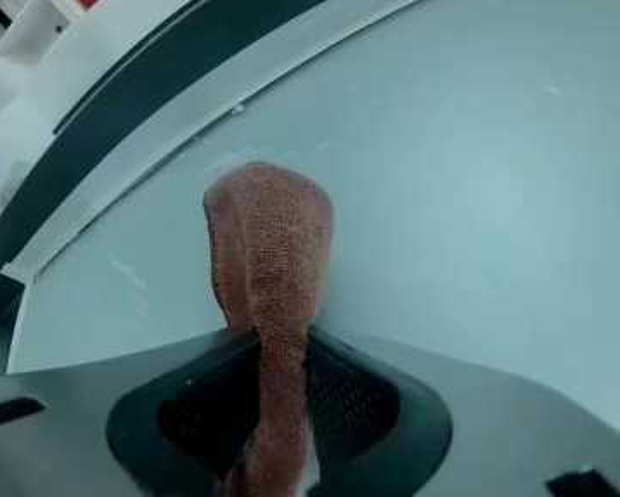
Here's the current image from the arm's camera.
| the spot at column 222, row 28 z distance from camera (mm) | 201 |
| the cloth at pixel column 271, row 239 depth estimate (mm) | 103 |
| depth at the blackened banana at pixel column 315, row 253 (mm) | not in this picture |
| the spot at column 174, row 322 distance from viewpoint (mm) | 173 |
